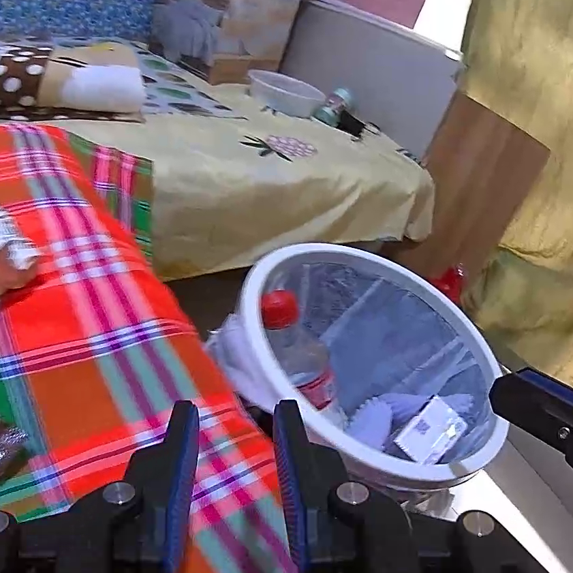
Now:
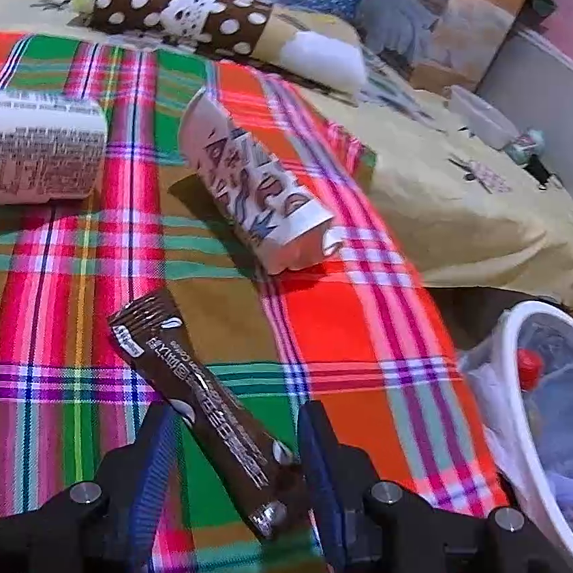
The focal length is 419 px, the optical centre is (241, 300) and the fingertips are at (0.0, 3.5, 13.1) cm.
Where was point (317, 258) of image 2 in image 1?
[27, 274]
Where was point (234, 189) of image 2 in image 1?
out of view
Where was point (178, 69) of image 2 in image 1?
out of view
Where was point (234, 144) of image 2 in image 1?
out of view
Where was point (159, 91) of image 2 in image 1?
out of view
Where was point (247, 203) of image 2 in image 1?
out of view
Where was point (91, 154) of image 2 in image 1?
out of view
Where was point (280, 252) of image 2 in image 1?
out of view
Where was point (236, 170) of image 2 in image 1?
out of view
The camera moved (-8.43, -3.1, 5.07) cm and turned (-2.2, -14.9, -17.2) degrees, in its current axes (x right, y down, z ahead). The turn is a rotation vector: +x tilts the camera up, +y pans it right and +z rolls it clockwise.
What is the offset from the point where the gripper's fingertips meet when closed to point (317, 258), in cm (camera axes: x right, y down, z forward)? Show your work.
In image 1: (27, 274)
Lens distortion: too large to triangulate
Estimated depth: about 17.0 cm
Right of the camera = (x - centre x) * depth / focal length = (317 - 241) * 17.0 / 419 = 3.1 cm
Down from the camera = (y - centre y) * depth / focal length = (258 - 300) * 17.0 / 419 = -1.7 cm
From the fingertips = (right, down, depth) - fingertips = (3.1, -1.7, 17.0) - (0.0, 3.5, 13.1) = (3.1, -5.2, 3.9) cm
Between the fingers? no
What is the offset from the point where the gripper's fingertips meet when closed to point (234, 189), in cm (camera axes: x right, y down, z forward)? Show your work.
In image 1: out of view, so can't triangulate
Estimated depth: about 16.4 cm
Right of the camera: about -0.3 cm
Down from the camera: about -4.5 cm
From the fingertips = (right, down, depth) - fingertips = (-0.3, -4.5, 16.4) - (0.0, 3.5, 13.1) = (-0.3, -8.0, 3.3) cm
Between the fingers? no
